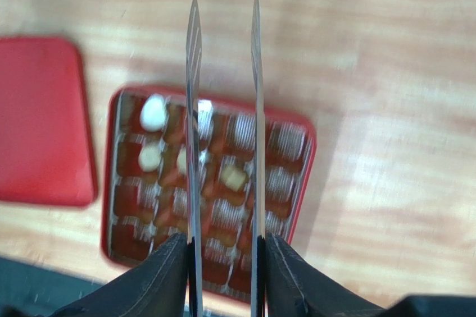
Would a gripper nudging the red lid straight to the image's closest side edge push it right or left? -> left
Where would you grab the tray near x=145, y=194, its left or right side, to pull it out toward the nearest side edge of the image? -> left
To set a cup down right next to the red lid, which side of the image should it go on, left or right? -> left
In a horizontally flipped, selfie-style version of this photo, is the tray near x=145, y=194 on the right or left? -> right
